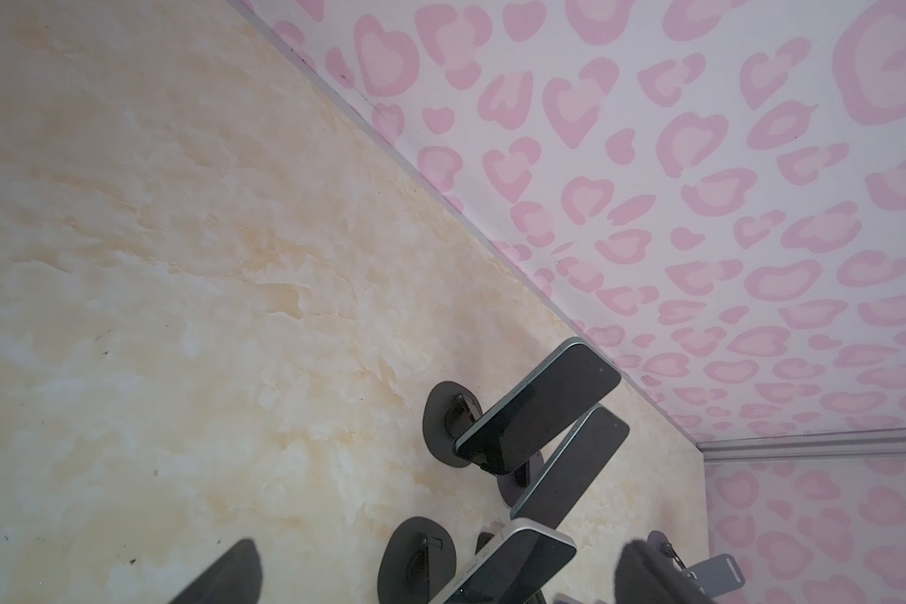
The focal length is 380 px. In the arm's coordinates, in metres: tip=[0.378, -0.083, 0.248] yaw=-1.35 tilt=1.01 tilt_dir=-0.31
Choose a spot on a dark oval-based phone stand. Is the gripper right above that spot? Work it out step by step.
Dark oval-based phone stand: at (454, 410)
Where the gripper would land: (220, 521)
Error right in the picture ≈ 0.208 m
Error up in the picture ≈ 0.094 m
Picture right, in the arm's axes = (cos(yaw), sin(yaw)) = (cos(-1.35), sin(-1.35)) = (0.219, -0.976)
Picture up, in the arm's axes = (-sin(yaw), cos(yaw)) = (0.976, 0.219)
Move = error right * picture right + error up * picture up = 0.208 * (0.219, -0.976) + 0.094 * (0.976, 0.219) = (0.137, -0.182) m
New position = tip + move = (0.378, -0.083) + (0.137, -0.182) = (0.515, -0.265) m
Distance to move = sqrt(0.137^2 + (-0.182)^2) = 0.228 m
Lined up (within 0.02 m)? 0.228 >= 0.02, so no
